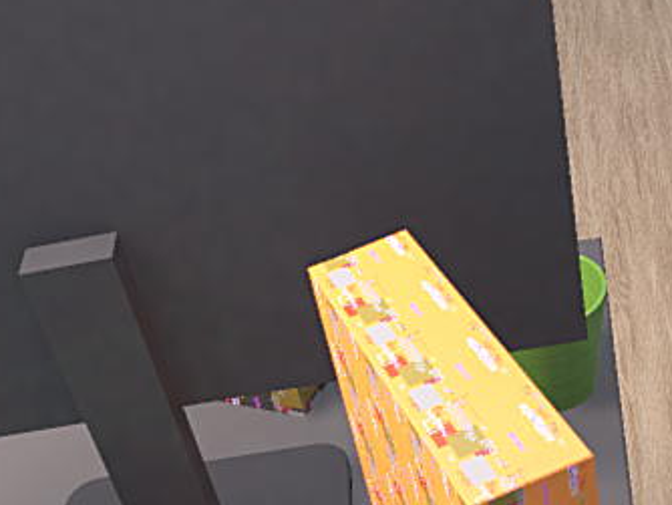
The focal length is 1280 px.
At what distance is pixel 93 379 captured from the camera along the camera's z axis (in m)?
0.754

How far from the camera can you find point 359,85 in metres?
0.676

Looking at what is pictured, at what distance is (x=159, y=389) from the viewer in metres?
0.760

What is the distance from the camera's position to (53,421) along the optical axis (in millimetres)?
809

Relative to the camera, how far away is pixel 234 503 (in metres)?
0.909

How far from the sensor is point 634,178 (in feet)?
8.148

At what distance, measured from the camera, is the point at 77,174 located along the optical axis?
703 millimetres
